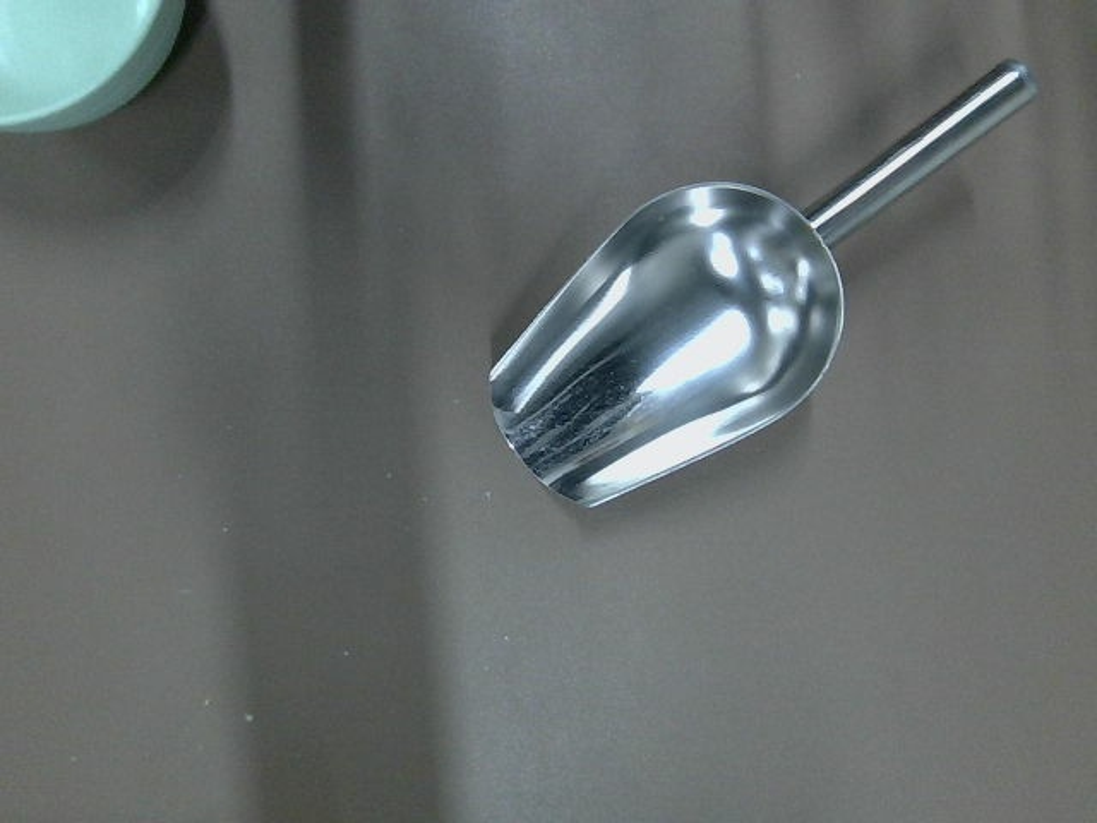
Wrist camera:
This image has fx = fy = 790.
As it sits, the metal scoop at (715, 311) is 5.2 centimetres tall.
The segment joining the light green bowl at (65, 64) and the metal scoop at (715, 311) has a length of 29.3 centimetres.
